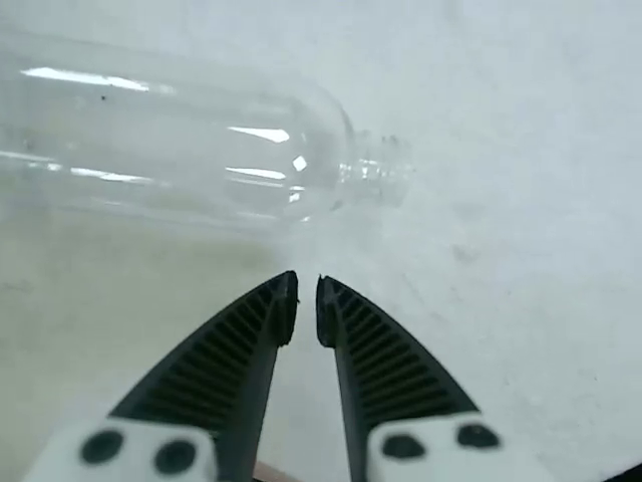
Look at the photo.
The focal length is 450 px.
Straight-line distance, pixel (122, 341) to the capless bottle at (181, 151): 3 in.
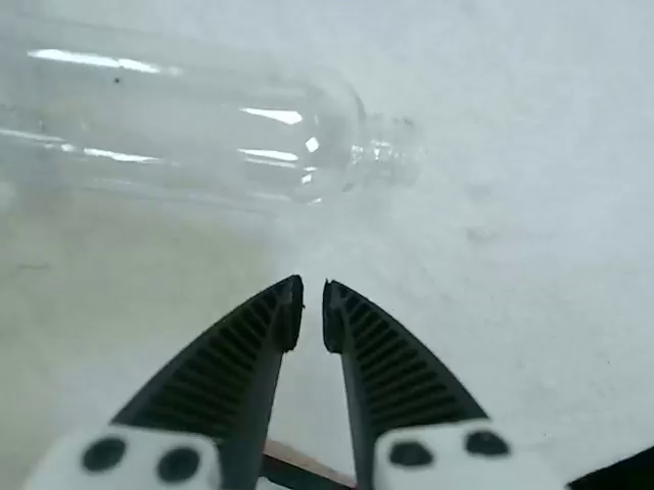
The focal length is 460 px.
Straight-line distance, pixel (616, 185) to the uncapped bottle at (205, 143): 5 in.
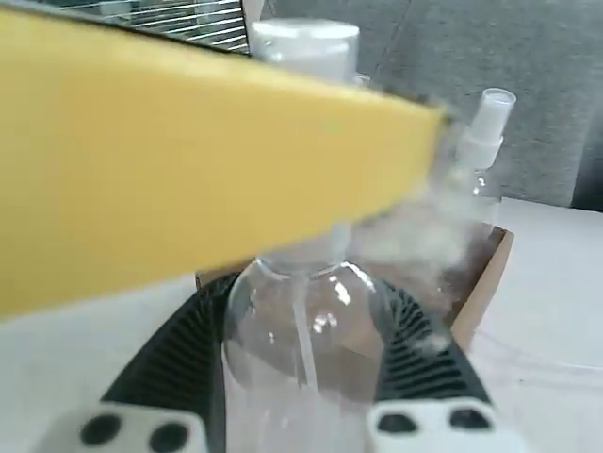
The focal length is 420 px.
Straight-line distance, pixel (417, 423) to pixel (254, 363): 2 in.
